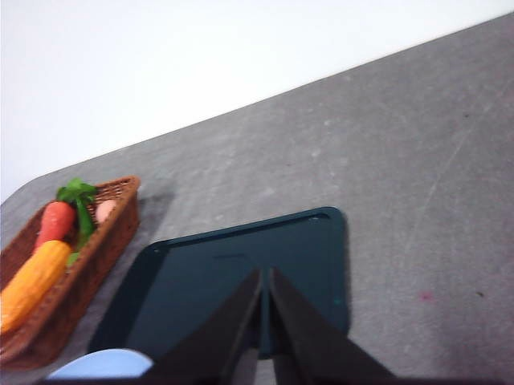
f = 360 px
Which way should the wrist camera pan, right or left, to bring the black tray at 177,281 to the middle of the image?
Left.
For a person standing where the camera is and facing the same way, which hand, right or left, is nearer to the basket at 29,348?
Left.
